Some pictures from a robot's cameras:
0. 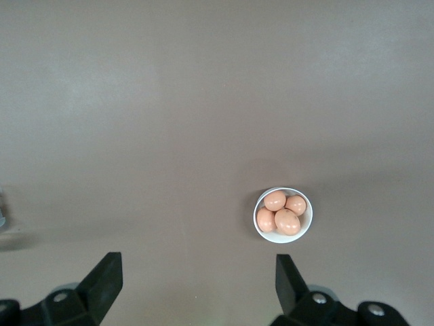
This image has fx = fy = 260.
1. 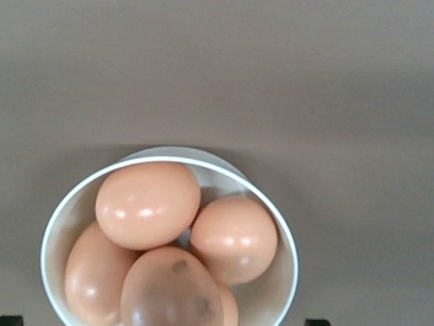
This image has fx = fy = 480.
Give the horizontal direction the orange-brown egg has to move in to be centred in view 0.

left

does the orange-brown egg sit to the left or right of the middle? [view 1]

left

